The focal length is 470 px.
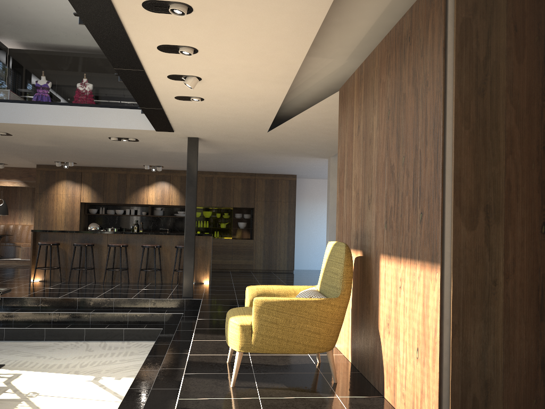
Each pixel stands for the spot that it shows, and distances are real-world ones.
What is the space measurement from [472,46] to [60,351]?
242 inches

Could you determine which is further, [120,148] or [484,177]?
[120,148]

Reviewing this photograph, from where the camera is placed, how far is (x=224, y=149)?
29.9 ft

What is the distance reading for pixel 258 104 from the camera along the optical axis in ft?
18.8

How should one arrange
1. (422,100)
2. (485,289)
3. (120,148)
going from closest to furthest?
(485,289) < (422,100) < (120,148)

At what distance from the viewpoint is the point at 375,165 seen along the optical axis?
3756mm

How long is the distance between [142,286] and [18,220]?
7.36 m

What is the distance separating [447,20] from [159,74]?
2.93m

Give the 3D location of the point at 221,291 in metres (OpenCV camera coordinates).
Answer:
(-0.95, 1.49, 8.81)

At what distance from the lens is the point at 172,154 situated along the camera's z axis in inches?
394

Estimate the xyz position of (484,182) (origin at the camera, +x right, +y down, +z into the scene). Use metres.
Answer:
(1.19, -0.16, 2.64)

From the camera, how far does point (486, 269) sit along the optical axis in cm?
262

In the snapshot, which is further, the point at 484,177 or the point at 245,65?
the point at 245,65

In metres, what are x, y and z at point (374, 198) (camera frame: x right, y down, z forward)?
(0.81, -0.10, 3.74)

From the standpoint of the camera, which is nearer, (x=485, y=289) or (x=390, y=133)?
(x=485, y=289)

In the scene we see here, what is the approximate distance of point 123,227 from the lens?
43.7ft

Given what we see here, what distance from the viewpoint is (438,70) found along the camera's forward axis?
2.70m

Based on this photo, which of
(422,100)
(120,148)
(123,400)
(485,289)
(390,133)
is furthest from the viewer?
(120,148)

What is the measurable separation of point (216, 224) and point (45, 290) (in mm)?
5596

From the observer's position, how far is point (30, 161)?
1169 centimetres

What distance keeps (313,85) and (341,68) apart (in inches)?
27.4

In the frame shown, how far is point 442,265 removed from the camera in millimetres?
2645

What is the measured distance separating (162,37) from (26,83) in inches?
1189
